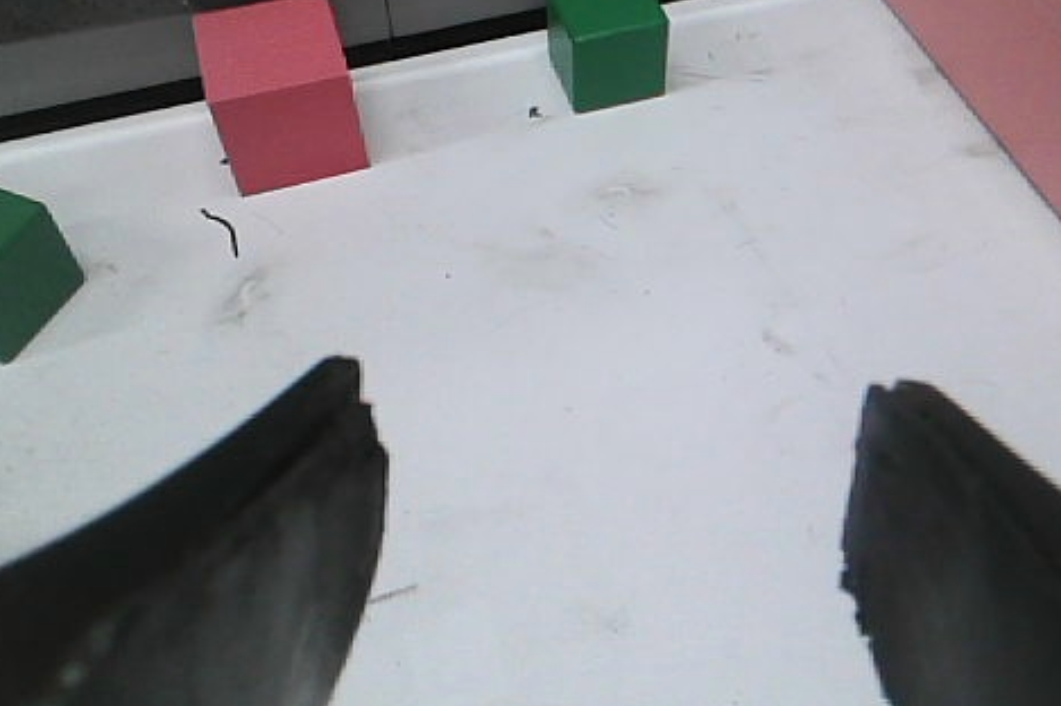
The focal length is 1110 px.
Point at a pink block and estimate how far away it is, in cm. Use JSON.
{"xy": [270, 59], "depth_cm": 48.5}
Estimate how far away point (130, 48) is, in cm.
52.9
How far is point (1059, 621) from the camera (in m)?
0.08
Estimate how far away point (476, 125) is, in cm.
54.7
